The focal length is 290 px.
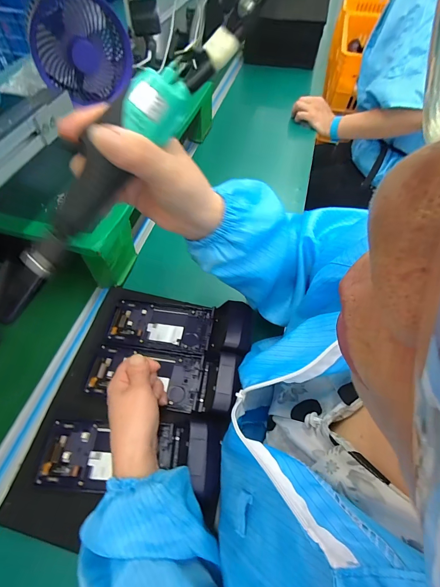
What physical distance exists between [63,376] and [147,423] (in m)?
0.185

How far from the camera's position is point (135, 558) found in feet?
0.748

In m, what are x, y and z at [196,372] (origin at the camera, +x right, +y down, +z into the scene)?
(-0.035, 0.115, 0.411)

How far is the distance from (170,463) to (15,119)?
0.513 meters

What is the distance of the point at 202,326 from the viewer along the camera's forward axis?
45.0 cm

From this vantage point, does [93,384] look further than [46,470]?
Yes

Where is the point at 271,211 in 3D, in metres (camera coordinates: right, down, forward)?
(0.055, -0.088, 0.321)

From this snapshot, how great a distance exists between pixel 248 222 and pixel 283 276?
0.367ft

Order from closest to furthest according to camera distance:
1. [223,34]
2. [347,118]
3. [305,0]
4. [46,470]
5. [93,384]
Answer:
[223,34] → [46,470] → [93,384] → [347,118] → [305,0]

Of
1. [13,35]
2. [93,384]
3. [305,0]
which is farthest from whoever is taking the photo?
[305,0]

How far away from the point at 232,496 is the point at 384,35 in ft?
3.135

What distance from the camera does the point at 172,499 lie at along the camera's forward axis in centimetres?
25.4

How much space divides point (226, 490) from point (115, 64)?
2.256 ft

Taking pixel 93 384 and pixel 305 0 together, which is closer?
pixel 93 384

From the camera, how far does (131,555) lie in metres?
0.229

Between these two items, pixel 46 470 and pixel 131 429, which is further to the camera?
pixel 46 470

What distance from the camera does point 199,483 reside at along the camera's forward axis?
0.968ft

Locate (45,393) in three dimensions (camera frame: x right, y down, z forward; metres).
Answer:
(-0.255, 0.146, 0.402)

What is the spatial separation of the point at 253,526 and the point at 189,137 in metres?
0.835

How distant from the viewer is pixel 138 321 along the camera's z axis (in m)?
0.456

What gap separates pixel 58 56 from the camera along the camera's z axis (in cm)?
48.9

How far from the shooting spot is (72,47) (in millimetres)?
485

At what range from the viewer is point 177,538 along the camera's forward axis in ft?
0.787
